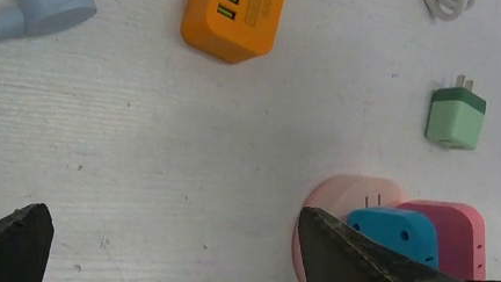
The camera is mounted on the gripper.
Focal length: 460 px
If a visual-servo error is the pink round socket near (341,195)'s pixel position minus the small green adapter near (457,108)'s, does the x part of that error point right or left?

Left.

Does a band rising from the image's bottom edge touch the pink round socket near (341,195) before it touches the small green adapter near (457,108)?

Yes.

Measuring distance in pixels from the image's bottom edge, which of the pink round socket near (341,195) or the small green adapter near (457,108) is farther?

The small green adapter.

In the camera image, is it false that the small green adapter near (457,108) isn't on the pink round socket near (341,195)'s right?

Yes.

